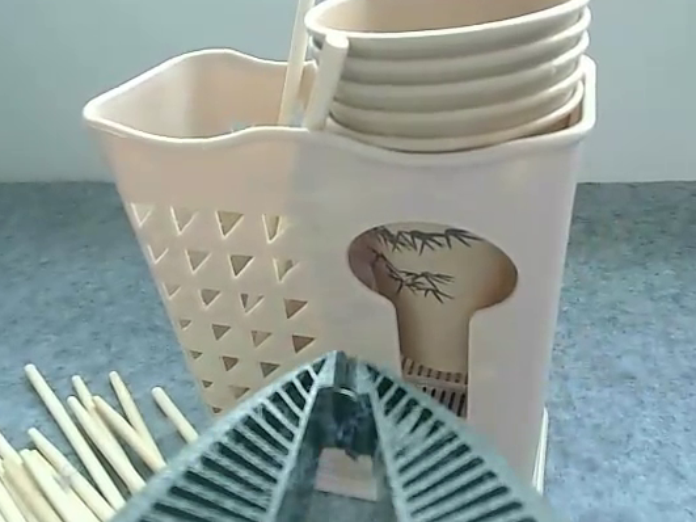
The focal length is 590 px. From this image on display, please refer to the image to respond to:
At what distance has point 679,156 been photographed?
42.1 cm

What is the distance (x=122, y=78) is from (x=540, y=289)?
1.388ft

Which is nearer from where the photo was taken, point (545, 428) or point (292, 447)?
point (292, 447)

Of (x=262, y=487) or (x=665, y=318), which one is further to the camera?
(x=665, y=318)

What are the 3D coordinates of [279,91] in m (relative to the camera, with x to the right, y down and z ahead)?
(-0.026, -0.065, 0.227)

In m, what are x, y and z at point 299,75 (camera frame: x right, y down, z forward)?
(-0.018, -0.068, 0.218)

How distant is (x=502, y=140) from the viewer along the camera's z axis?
0.464 feet

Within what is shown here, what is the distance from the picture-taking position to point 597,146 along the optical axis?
0.429 metres

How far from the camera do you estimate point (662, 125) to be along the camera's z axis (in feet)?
1.351

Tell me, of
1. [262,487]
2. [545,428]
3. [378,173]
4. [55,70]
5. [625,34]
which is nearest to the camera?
[262,487]

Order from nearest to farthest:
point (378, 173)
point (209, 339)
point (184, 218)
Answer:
1. point (378, 173)
2. point (184, 218)
3. point (209, 339)

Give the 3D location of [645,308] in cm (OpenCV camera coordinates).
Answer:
(16.4, 2.6, 31.7)

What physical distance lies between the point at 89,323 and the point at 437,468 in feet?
1.040

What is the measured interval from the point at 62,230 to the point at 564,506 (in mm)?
403

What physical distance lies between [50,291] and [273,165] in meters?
0.294

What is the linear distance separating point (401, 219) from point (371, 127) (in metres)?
0.026

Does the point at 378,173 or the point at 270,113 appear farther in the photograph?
the point at 270,113

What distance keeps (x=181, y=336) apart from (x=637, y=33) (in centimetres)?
34.9

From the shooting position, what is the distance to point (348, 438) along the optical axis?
0.119 metres

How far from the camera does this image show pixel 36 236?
1.511ft

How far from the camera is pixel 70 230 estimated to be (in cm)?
46.6

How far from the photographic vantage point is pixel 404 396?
0.116 m

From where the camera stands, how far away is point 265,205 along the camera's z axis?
171mm
